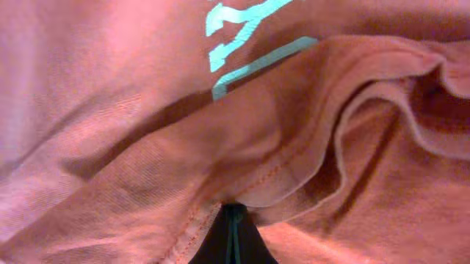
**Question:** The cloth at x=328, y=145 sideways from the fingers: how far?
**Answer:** right by 0.04 metres

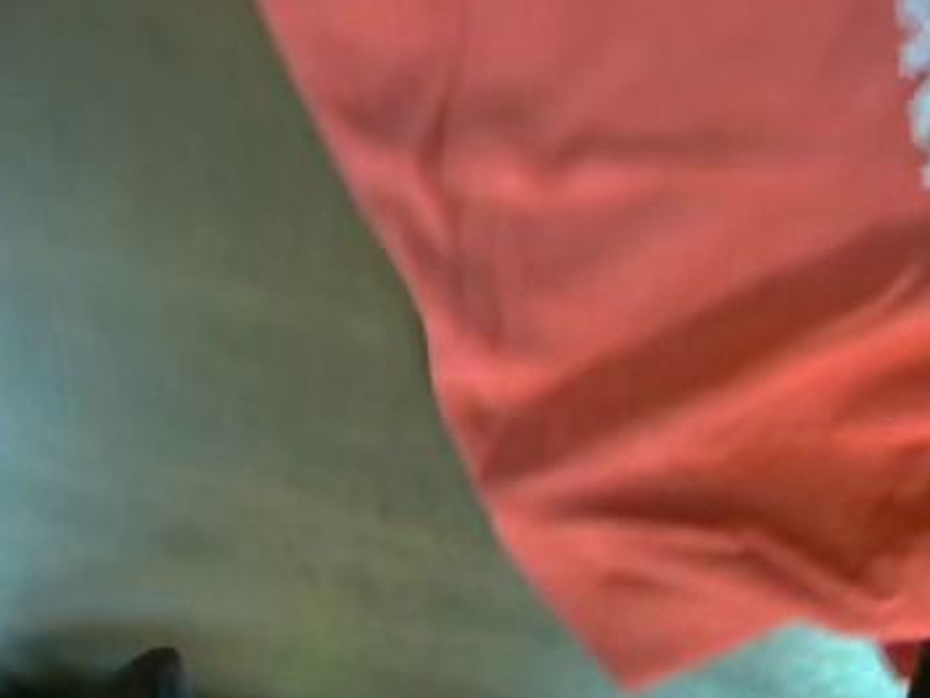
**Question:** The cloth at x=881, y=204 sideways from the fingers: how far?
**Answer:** right by 0.09 metres

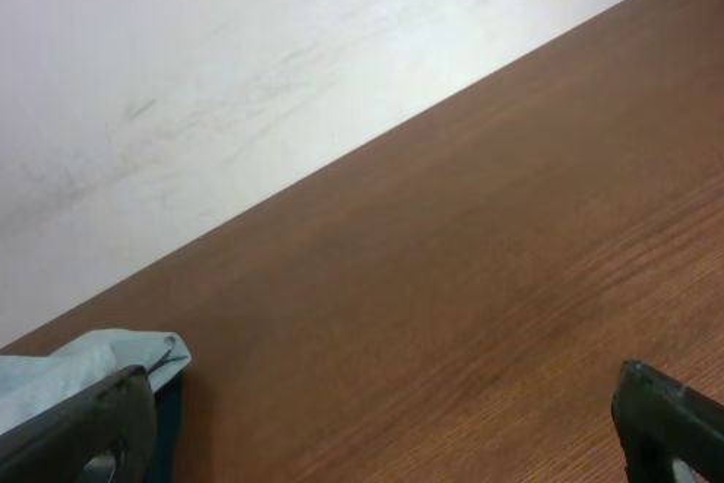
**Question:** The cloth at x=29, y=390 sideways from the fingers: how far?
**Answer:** left by 0.20 metres

